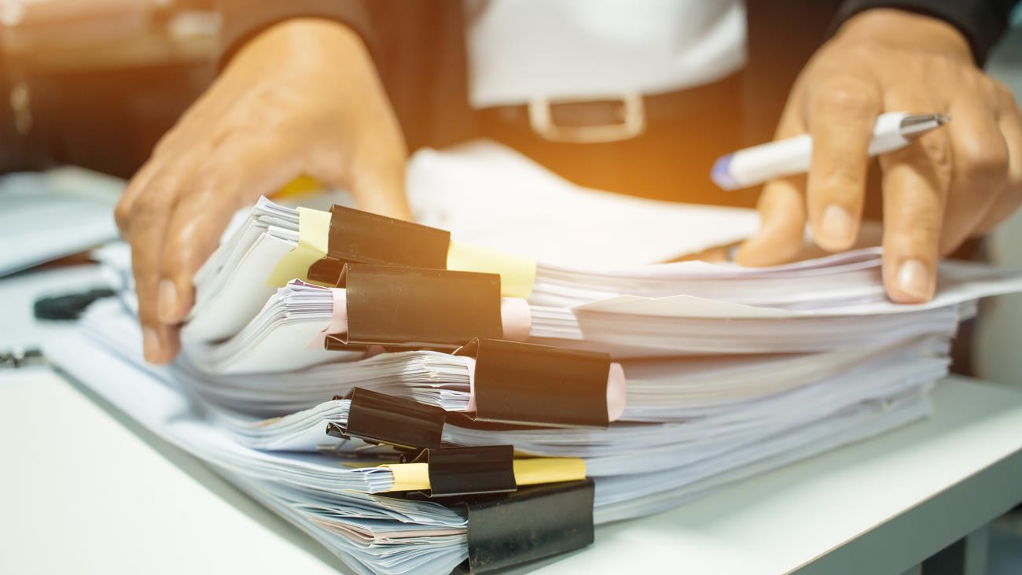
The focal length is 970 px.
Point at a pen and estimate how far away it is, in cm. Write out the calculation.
Location: (801, 150)
Edges: (709, 175), (950, 118)
Span in pixels = sqrt((950 - 709)^2 + (175 - 118)^2) = 248 px
True span: about 10.8 cm
Distance = focal length * true span / span in pixels = 970 * 10.8 / 248 = 42.2 cm
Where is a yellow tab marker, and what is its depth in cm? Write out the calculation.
Location: (521, 472)
Edges: (380, 466), (585, 468)
Span in pixels = sqrt((585 - 380)^2 + (468 - 466)^2) = 205 px
True span: about 6.5 cm
Distance = focal length * true span / span in pixels = 970 * 6.5 / 205 = 30.8 cm
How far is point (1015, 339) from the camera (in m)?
0.503
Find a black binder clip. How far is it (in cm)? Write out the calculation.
Location: (417, 307)
Edges: (347, 307), (499, 307)
Span in pixels = 499 - 347 = 152 px
True span: about 4.6 cm
Distance = focal length * true span / span in pixels = 970 * 4.6 / 152 = 29.4 cm
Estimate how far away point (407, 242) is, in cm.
30.9
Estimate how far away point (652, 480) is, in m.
0.341
